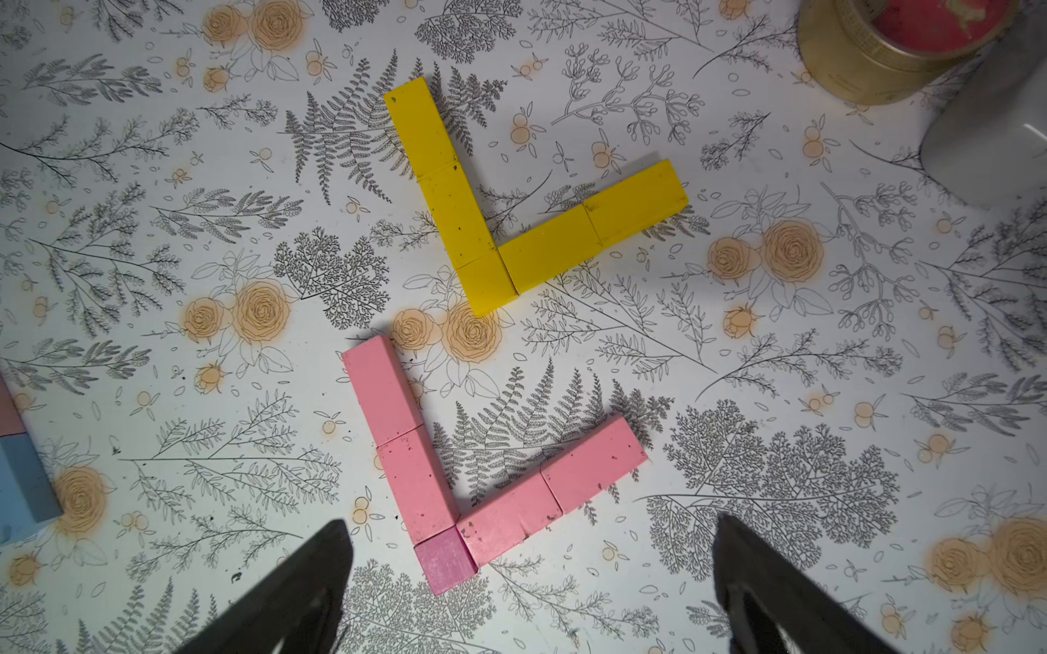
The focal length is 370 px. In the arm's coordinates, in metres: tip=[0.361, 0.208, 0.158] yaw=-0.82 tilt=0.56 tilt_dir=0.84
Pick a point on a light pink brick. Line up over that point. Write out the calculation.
Light pink brick: at (510, 516)
Spot straight below the gripper: (543, 435)
Offset right in the picture ≈ -0.020 m
Offset up in the picture ≈ -0.043 m
Picture right, in the arm's axes = (cos(yaw), sin(yaw)) = (cos(-0.82), sin(-0.82)) = (0.682, -0.731)
Picture up, in the arm's axes = (-sin(yaw), cos(yaw)) = (0.731, 0.682)
Move = offset right * picture right + offset up * picture up = -0.020 * (0.682, -0.731) + (-0.043) * (0.731, 0.682) = (-0.045, -0.015) m
Target = tip + move = (0.361, 0.208) + (-0.045, -0.015) = (0.316, 0.193) m
Length of the move = sqrt((-0.045)^2 + (-0.015)^2) = 0.047 m
Lined up before the move (within 0.02 m)? 0.047 >= 0.02, so no
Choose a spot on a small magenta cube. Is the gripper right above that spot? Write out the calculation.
Small magenta cube: at (445, 559)
Spot straight below the gripper: (543, 435)
Offset right in the picture ≈ -0.060 m
Offset up in the picture ≈ -0.069 m
Picture right, in the arm's axes = (cos(yaw), sin(yaw)) = (cos(-0.82), sin(-0.82)) = (0.682, -0.731)
Picture up, in the arm's axes = (-sin(yaw), cos(yaw)) = (0.731, 0.682)
Move = offset right * picture right + offset up * picture up = -0.060 * (0.682, -0.731) + (-0.069) * (0.731, 0.682) = (-0.091, -0.003) m
Target = tip + move = (0.361, 0.208) + (-0.091, -0.003) = (0.270, 0.205) m
Length of the move = sqrt((-0.091)^2 + (-0.003)^2) = 0.091 m
Lined up (within 0.02 m)? 0.091 >= 0.02, so no
